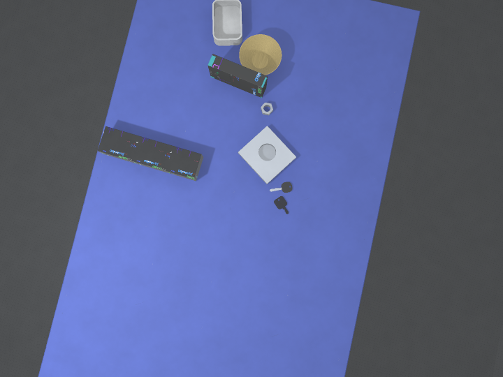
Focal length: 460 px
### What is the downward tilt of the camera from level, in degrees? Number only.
85

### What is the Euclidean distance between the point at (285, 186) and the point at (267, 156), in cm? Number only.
8

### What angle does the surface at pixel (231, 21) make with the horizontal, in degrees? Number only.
0

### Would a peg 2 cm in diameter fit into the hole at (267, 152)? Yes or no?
Yes.

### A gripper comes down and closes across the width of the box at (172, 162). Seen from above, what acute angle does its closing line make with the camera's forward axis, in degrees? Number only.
16

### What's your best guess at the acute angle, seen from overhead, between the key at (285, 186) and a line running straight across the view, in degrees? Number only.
11

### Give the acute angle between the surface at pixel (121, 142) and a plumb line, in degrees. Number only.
90

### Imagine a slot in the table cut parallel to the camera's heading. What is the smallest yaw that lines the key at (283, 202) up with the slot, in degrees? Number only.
36

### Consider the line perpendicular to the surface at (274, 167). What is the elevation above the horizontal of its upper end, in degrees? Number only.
90

